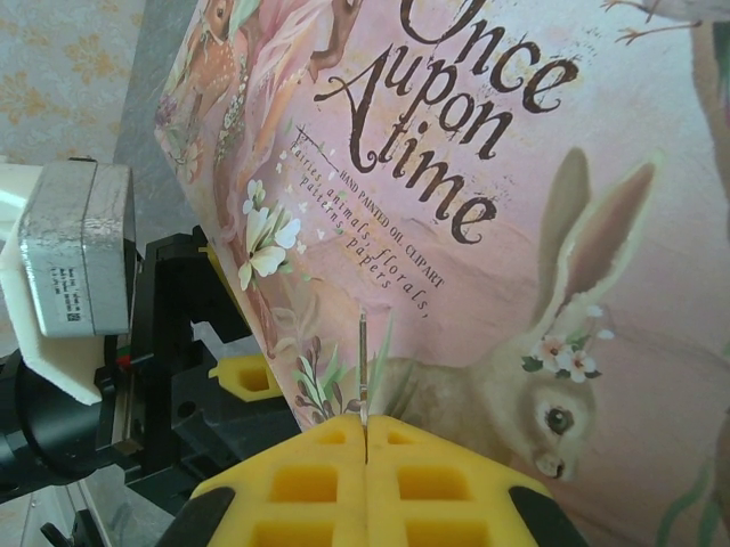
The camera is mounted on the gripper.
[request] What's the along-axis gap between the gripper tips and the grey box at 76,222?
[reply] 41 millimeters
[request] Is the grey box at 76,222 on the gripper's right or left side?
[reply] Left
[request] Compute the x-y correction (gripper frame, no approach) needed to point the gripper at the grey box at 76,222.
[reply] Left 77 millimeters, up 33 millimeters
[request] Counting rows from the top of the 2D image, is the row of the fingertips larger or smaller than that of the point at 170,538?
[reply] Smaller
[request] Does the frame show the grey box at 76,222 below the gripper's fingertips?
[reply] No
